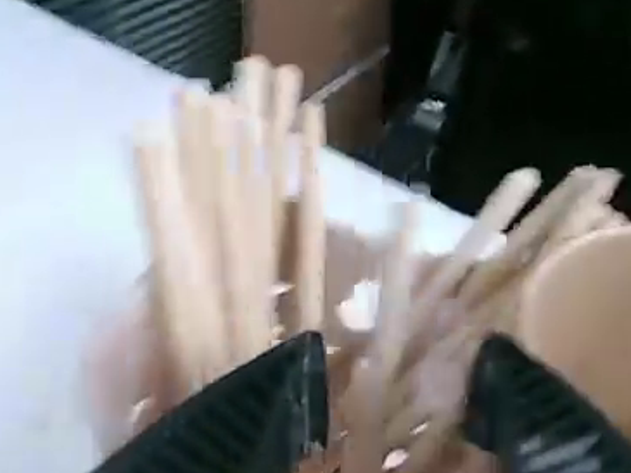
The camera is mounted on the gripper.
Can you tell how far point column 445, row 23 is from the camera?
Approximately 192.1 centimeters.

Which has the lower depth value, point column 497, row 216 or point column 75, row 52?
Point column 497, row 216 is closer to the camera.

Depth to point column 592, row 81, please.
55.1 centimeters or so.

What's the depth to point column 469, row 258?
The camera is 16.7 centimeters from point column 469, row 258.

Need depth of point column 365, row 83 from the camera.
156.9 centimeters.

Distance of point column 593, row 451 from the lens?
Looks like 10.0 centimeters.

